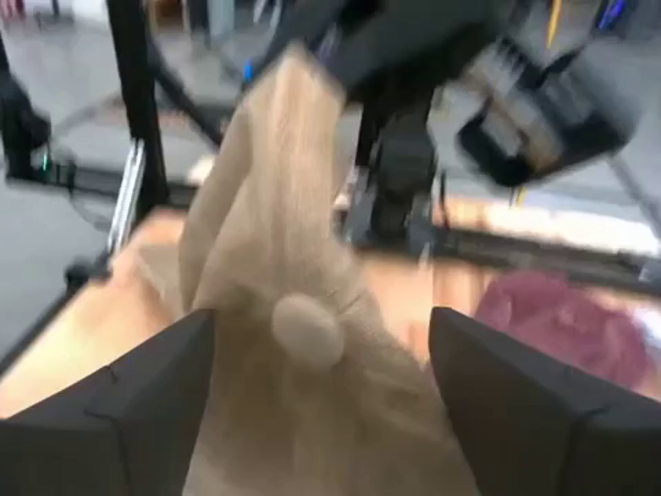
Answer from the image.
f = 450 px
Which lies at a shorter distance from the camera: the spot at pixel x=598, y=166 or the spot at pixel x=400, y=232? Tell me briefly. Answer: Should be the spot at pixel x=400, y=232.
Which lies at a shorter distance from the camera: the spot at pixel x=372, y=445 or the spot at pixel x=533, y=321? Tell me briefly. Answer: Should be the spot at pixel x=372, y=445.
Which lies at a shorter distance from the camera: the spot at pixel x=320, y=68 or the spot at pixel x=568, y=241? Tell me briefly. Answer: Should be the spot at pixel x=320, y=68.
